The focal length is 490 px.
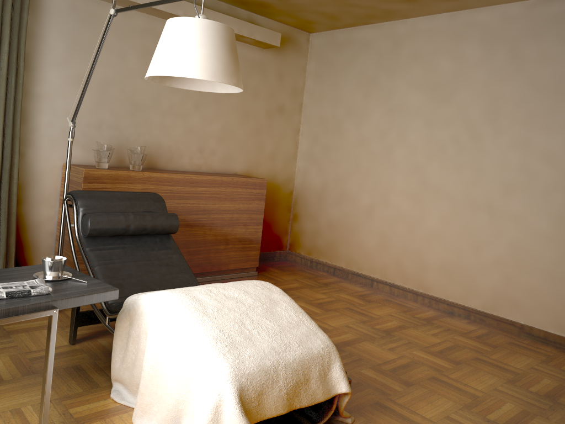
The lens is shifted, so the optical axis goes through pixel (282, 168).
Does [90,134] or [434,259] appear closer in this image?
[90,134]

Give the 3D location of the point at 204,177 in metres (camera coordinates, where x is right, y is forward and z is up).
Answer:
(-0.64, 4.01, -0.08)

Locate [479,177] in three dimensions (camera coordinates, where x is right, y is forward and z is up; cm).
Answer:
(155, 383, -7)

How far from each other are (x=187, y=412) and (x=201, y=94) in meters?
3.07

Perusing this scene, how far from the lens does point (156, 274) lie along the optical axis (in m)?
2.71

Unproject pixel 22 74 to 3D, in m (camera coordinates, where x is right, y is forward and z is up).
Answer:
(-1.72, 3.22, 0.62)

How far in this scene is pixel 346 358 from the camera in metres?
2.83

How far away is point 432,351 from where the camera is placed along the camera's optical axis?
3.07 metres

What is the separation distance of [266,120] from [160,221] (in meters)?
2.29

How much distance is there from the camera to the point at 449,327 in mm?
3582

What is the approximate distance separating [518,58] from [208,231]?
2.79m

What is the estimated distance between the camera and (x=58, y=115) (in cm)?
361

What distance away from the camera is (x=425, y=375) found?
2.71 m

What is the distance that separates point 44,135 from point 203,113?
1.39 meters

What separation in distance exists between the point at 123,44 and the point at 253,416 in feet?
10.2

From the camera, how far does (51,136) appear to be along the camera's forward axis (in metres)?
3.59

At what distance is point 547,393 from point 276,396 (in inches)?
68.5

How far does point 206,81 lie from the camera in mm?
2461

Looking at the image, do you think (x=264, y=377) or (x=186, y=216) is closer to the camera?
(x=264, y=377)

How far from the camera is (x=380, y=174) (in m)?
4.52

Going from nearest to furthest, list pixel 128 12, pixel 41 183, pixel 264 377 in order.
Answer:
1. pixel 264 377
2. pixel 41 183
3. pixel 128 12

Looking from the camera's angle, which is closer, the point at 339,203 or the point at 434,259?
the point at 434,259

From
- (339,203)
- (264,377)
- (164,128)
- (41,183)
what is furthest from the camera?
(339,203)
